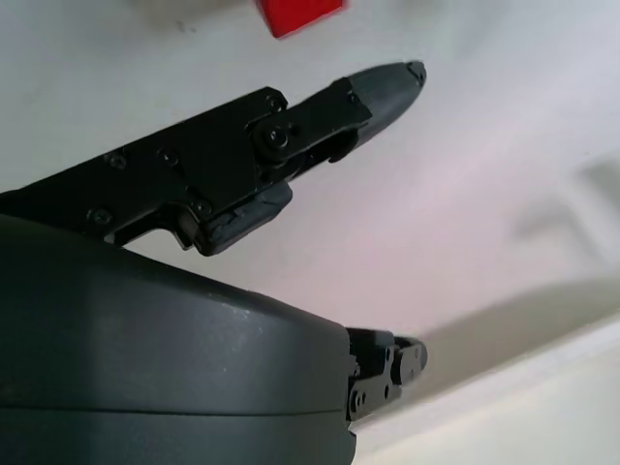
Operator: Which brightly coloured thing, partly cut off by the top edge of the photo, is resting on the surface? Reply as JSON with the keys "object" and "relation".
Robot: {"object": "red block-like object", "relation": "on the surface"}
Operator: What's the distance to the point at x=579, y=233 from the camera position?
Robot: roughly 71.7 cm
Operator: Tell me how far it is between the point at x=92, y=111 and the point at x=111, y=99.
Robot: roughly 1.7 cm
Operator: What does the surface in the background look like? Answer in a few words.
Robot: A plain, pale whitish surface
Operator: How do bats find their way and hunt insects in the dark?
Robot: Many bats use echolocation, making high-pitched calls and listening for the echoes.
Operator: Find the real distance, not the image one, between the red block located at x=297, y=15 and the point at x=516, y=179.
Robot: roughly 47.6 cm
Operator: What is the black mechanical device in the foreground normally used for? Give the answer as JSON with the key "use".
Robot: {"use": "gripping and picking up objects"}
